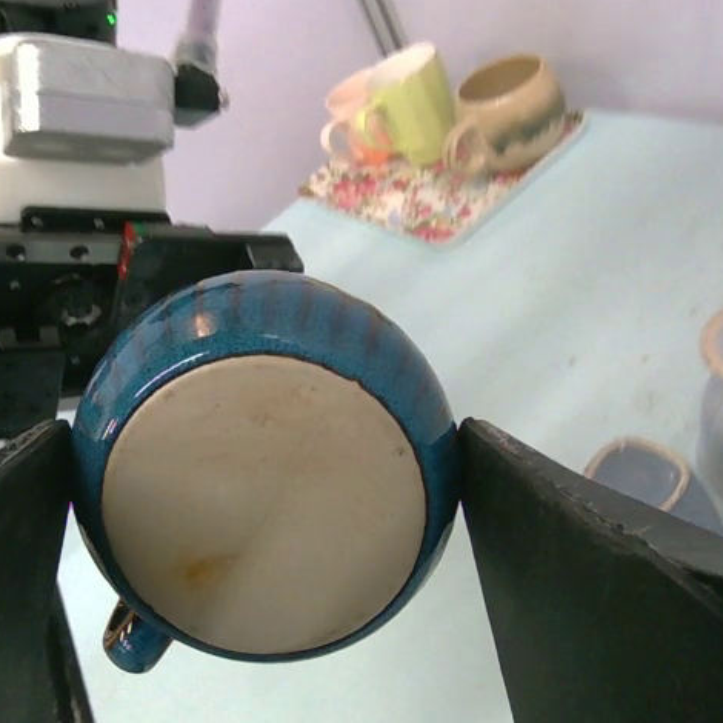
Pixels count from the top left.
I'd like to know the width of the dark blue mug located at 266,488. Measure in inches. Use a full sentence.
From the image, the width of the dark blue mug located at 266,488 is estimated at 2.8 in.

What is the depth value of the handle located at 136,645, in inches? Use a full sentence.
Along the camera's viewing axis, the handle located at 136,645 is 5.9 in out.

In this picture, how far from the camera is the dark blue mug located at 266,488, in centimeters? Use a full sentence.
In this image, the depth of the dark blue mug located at 266,488 is roughly 12.2 cm.

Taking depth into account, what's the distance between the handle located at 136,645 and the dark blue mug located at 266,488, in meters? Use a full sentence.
Measured in 3D, the distance from the handle located at 136,645 to the dark blue mug located at 266,488 is 0.058 m.

